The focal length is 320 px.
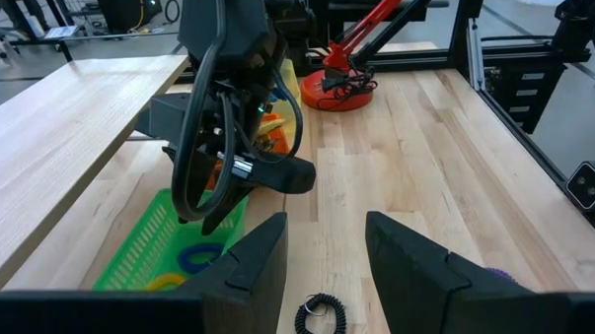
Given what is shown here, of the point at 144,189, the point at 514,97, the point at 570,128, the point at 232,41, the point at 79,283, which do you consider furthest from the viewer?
the point at 570,128

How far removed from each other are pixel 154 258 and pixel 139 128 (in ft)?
0.49

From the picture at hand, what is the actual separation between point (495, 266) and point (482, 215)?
0.243 feet

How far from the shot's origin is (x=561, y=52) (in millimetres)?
706

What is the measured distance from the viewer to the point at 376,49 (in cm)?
70.0

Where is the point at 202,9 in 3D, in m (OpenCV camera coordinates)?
(-0.067, -0.111, 0.224)

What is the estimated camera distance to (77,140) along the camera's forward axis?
1.055 feet

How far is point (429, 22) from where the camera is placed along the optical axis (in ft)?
3.25

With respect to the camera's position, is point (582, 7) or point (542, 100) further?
point (542, 100)

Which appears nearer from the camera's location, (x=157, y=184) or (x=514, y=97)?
(x=157, y=184)

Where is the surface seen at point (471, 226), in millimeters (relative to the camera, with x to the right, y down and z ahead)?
(210, 72, 383)

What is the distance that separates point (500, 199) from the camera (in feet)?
1.35

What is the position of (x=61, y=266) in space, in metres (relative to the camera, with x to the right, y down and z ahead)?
(-0.281, 0.119, 0.379)

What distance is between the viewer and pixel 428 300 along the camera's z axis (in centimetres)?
6.6

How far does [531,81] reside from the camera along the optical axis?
73.0cm

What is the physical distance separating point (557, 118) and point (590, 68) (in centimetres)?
100.4

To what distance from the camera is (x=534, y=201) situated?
1.327ft

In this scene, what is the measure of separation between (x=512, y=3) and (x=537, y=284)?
4.16m

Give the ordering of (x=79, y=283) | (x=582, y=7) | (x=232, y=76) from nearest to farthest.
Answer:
(x=232, y=76)
(x=79, y=283)
(x=582, y=7)

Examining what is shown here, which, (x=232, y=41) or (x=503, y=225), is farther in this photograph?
(x=503, y=225)

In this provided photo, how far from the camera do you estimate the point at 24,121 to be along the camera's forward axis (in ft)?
1.19

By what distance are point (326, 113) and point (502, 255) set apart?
37.1 cm

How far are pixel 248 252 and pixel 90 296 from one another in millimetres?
41
